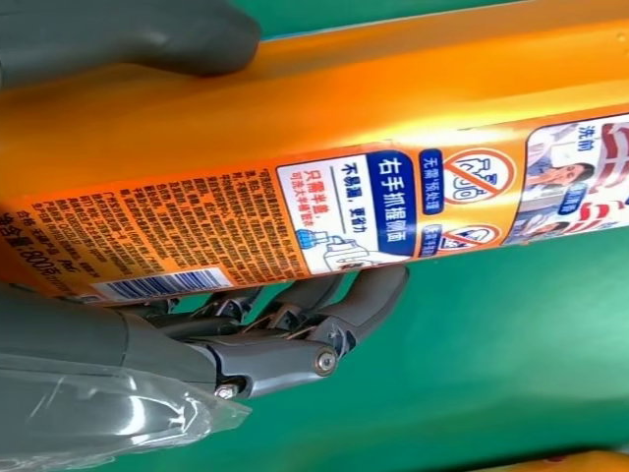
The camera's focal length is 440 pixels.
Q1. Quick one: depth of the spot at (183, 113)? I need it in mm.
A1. I'd estimate 105mm.

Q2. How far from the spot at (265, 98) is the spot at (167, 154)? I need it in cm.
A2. I get 2.8cm.

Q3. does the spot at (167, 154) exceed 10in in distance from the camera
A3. No

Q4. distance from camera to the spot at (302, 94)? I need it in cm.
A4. 10.5cm or so.

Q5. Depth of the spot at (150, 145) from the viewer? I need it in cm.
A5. Roughly 10.5cm.

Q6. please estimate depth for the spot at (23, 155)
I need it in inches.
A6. Roughly 4.1in.

